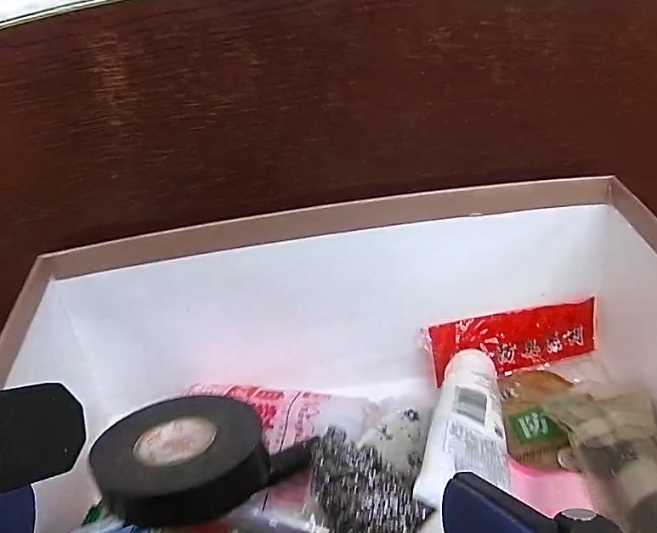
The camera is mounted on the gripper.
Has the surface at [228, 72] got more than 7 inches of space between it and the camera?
Yes
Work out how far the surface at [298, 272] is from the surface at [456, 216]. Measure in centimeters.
Somewhere around 8.3 centimeters.
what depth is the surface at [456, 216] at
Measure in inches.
12.2 inches or so.
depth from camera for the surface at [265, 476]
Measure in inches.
I'd estimate 9.9 inches.
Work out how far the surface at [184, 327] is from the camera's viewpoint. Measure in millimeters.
324 millimeters.
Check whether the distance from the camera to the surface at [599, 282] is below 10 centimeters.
No
